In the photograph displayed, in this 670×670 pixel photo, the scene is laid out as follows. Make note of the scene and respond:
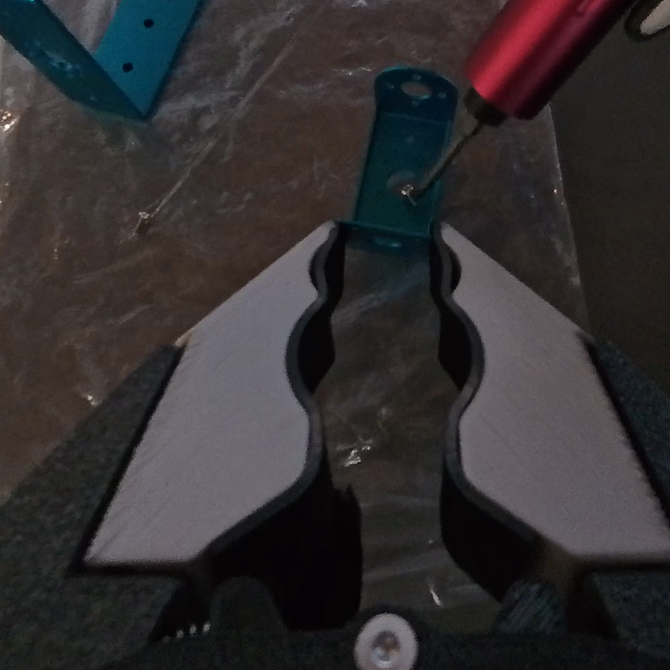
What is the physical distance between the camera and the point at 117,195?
0.587 ft

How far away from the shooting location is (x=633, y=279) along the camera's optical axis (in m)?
0.151

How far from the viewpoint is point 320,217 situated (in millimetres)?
168

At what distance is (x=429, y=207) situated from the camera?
154 mm

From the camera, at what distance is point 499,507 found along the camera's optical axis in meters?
0.069

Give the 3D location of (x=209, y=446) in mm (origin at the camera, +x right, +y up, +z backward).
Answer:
(-16, -14, -80)

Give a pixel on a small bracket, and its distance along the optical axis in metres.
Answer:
[403,162], 0.158 metres

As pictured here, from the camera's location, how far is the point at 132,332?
0.171 meters

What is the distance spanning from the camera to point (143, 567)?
68 mm

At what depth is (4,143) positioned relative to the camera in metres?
0.187

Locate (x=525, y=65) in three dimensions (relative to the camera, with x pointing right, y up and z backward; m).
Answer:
(0.039, 0.055, -0.105)

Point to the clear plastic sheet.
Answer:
(275, 16)
